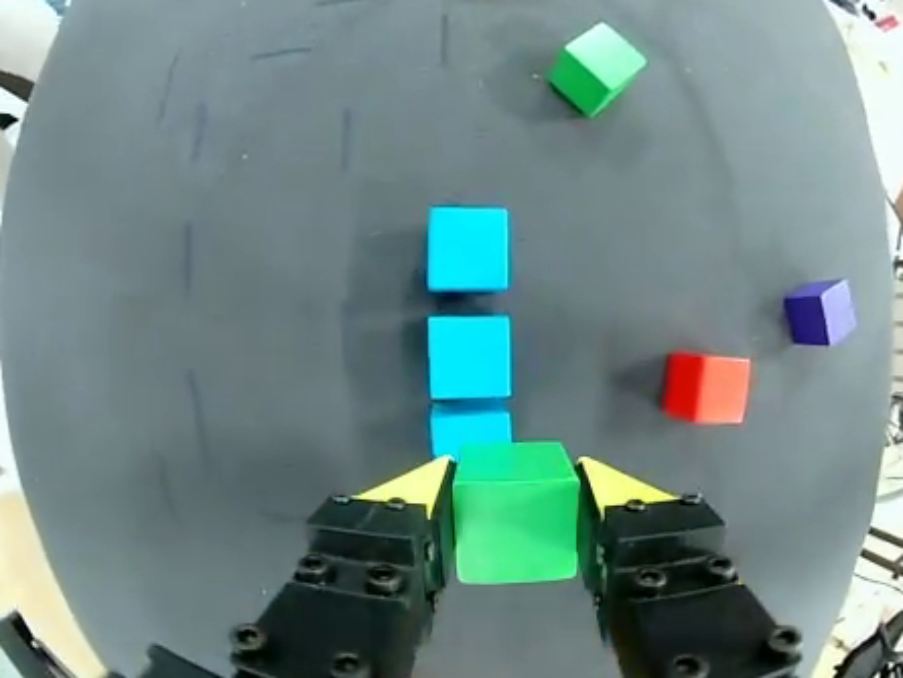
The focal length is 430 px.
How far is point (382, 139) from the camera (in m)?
0.180
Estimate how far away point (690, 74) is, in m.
0.211
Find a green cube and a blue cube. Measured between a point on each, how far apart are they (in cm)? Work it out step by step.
Green cube: pixel (597, 68), depth ~ 16.8 cm
Blue cube: pixel (469, 348), depth ~ 15.5 cm
Offset across the image ~ 13.2 cm
Depth offset = 16.8 - 15.5 = 1.3 cm
Distance = sqrt(offset across the image**2 + depth offset**2) = sqrt(13.2**2 + 1.3**2) = 13.3 cm
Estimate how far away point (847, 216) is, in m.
0.231
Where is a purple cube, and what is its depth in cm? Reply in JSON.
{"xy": [822, 313], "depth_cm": 18.7}
